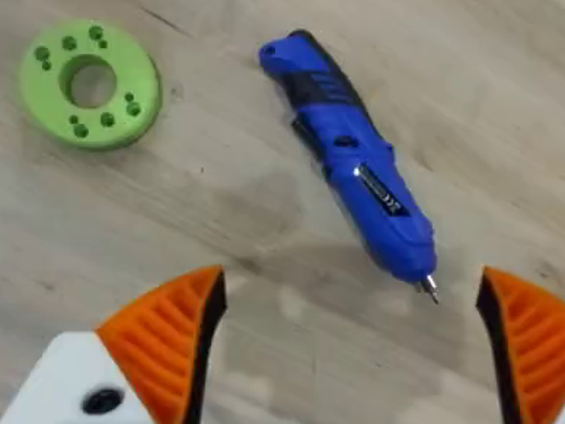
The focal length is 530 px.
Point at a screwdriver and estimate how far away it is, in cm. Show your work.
Position in the image: (335, 127)
Endpoints: (281, 38), (437, 291)
Size in pixels = √((437 - 281)² + (291 - 38)²) = 297 px
Actual size ≈ 22.5 cm
Distance from the camera = focal length × actual size / size in pixels = 530 × 22.5 / 297 = 40.2 cm
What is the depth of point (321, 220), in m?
0.428
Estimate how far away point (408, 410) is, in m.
0.440
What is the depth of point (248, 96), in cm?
41.7
